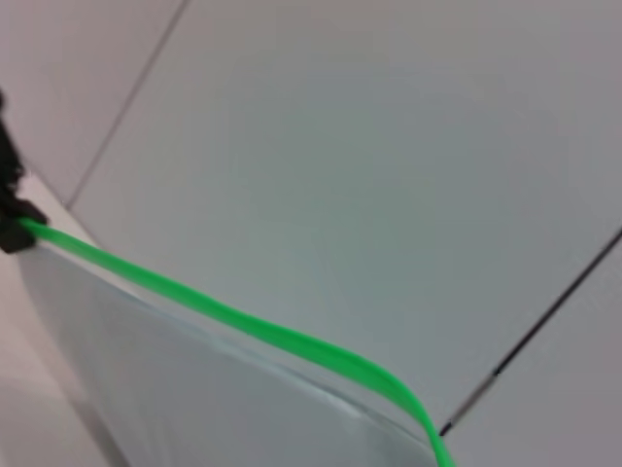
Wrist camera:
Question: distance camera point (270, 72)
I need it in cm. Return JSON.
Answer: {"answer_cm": 51.0}

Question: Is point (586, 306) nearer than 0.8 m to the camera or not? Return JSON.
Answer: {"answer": true}

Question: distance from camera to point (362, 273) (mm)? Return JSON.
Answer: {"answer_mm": 458}

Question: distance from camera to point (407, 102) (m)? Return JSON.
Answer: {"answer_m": 0.445}

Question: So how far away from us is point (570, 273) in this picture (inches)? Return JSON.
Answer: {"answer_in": 15.0}

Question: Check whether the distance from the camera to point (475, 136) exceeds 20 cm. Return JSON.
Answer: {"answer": true}

